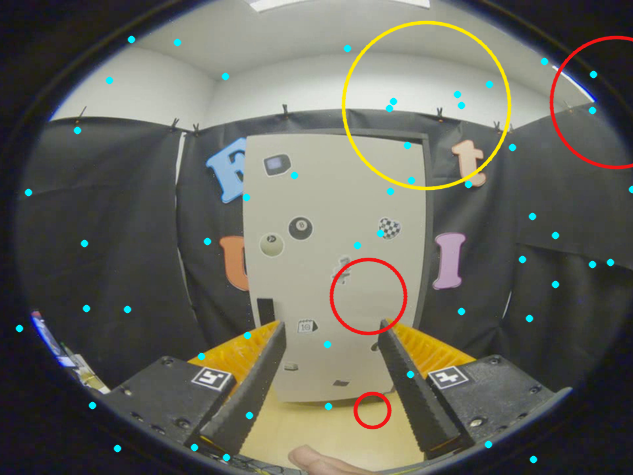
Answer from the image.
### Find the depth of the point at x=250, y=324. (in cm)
The depth is 100.9 centimeters.

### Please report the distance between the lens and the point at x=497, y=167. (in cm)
The depth is 73.7 centimeters.

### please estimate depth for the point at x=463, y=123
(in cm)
The point at x=463, y=123 sits about 77.0 centimeters away.

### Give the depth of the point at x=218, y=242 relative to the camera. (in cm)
The point at x=218, y=242 sits about 102.2 centimeters away.

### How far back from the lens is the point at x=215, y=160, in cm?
Looks like 99.7 centimeters.

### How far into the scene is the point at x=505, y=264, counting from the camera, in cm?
76.7 centimeters, roughly.

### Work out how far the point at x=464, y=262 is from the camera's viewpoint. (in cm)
83.3 centimeters.

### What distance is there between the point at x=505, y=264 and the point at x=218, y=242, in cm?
Roughly 152.3 centimeters.

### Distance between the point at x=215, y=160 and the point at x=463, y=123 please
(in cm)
The distance is about 138.1 centimeters.

